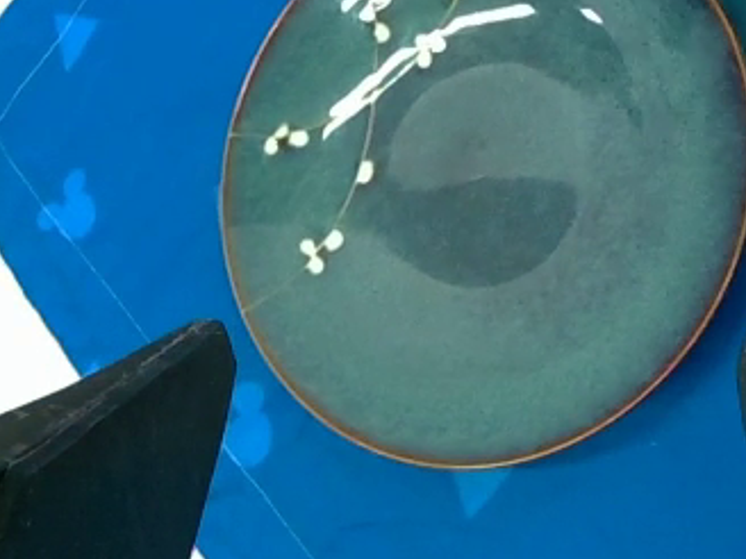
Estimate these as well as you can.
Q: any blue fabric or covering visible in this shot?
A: yes, a blue one
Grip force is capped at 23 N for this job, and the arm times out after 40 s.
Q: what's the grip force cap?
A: 23 N
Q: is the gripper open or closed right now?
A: open
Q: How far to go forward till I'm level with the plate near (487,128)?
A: roughly 16.7 cm
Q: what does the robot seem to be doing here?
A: It seems to be positioning its gripper over a table setting, maybe to pick something up or put something down.
